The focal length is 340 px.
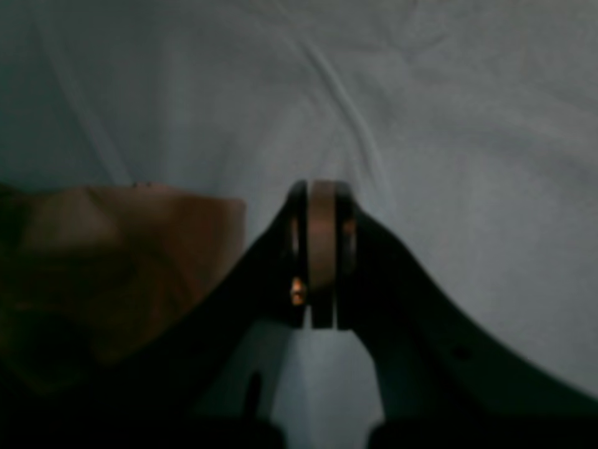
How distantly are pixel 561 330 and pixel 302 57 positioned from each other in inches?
8.30

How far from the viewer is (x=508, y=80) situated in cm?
18.1

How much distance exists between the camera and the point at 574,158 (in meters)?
0.172

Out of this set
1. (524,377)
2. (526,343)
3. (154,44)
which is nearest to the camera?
(524,377)

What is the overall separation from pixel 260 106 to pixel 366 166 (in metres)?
0.074

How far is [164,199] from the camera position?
20.3 centimetres

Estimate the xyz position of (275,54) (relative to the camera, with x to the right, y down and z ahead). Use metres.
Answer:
(-0.014, -0.103, 0.208)

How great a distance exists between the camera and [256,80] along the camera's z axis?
209 millimetres

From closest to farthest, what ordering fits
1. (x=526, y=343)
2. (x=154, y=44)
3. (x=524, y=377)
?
1. (x=524, y=377)
2. (x=526, y=343)
3. (x=154, y=44)

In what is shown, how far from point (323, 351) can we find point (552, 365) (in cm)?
12.2

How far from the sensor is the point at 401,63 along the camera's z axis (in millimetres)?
193

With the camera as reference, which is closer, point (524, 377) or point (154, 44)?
point (524, 377)

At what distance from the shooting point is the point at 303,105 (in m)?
0.203

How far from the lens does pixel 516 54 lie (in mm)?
181

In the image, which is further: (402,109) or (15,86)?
(15,86)

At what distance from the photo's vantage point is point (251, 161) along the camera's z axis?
0.678 ft

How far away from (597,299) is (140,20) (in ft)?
1.034

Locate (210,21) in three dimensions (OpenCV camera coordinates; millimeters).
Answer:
(-55, -126, 218)

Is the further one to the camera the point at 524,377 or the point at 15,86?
the point at 15,86

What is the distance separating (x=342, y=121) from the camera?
0.198 m

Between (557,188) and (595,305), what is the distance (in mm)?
65

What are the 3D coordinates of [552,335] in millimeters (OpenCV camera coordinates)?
(134, 59, 169)

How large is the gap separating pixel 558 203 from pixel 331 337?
0.145 m
